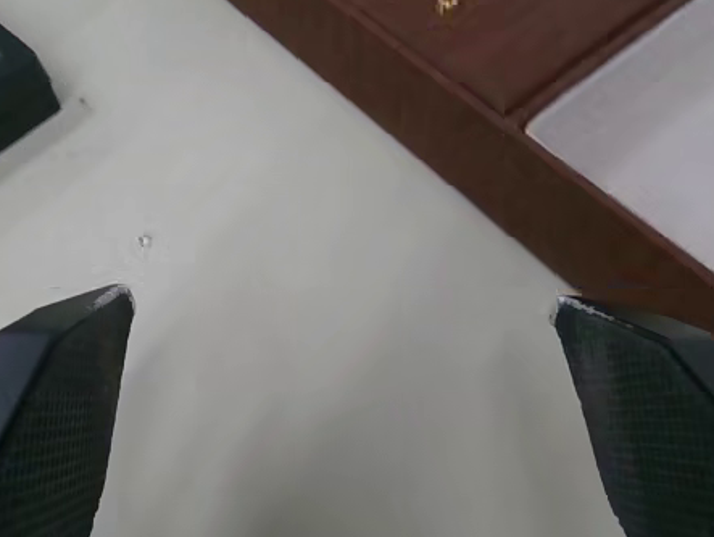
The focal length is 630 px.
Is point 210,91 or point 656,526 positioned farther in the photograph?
point 210,91

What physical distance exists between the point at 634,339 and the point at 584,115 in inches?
3.35

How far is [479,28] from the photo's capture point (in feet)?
0.473

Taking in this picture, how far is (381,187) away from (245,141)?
3.9cm

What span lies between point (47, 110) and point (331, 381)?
11.1 cm

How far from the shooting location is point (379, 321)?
13.7cm

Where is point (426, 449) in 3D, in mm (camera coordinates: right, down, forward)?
(13, 34, 120)

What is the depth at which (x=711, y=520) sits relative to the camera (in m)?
0.069

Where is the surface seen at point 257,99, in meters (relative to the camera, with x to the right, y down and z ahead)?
(-0.028, -0.047, 0.173)

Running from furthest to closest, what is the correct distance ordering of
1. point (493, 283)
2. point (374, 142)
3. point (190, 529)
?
point (374, 142)
point (493, 283)
point (190, 529)

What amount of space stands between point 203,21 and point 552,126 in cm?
10.8

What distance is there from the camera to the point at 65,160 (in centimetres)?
16.0

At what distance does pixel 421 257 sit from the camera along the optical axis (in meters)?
0.147

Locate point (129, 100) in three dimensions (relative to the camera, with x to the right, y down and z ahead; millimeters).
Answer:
(-64, -47, 171)

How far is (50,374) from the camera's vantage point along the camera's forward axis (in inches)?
2.60

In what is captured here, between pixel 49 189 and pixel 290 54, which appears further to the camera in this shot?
pixel 290 54

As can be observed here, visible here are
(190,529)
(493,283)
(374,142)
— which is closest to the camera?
(190,529)

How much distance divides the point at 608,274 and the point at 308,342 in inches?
2.44

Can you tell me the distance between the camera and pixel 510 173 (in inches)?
5.33

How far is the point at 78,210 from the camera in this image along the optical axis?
0.152 metres

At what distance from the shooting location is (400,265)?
0.146m

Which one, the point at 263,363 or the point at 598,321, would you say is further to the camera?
the point at 263,363

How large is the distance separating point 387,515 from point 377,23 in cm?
10.6
